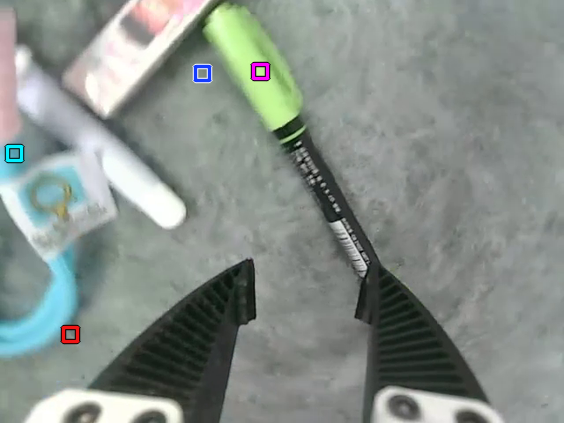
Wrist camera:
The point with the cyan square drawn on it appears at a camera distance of 0.12 m.
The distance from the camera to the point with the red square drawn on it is 0.15 m.
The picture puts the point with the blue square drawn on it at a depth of 0.14 m.
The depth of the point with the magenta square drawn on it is 0.13 m.
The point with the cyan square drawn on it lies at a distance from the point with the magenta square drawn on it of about 0.08 m.
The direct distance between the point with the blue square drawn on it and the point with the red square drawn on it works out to 0.11 m.
